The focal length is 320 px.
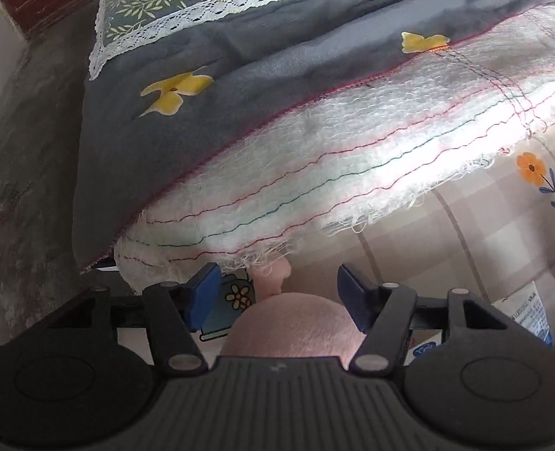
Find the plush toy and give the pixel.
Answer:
[295,331]

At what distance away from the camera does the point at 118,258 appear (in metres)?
0.188

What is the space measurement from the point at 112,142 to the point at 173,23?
0.531 feet

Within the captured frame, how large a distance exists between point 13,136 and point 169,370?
5.808ft

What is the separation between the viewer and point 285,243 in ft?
0.609

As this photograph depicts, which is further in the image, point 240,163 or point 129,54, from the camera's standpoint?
point 129,54

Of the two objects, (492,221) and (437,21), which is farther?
(437,21)

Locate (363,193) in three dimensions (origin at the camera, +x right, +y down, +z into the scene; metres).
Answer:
(0.052, -0.019, 0.185)

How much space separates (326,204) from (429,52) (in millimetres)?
185

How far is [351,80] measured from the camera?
0.683 ft

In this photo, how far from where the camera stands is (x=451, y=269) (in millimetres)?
214

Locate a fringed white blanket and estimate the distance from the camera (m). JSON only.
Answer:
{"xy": [358, 157], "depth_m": 0.182}

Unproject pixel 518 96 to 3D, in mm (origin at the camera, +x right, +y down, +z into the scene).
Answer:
(193, -97, 183)

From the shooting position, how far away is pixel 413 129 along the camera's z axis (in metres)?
0.181

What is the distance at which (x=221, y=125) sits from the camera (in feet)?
0.655

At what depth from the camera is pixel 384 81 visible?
20.4 centimetres

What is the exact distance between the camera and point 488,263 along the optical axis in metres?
0.210

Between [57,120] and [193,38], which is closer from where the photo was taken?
[193,38]

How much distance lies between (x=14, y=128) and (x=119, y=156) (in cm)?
163.9
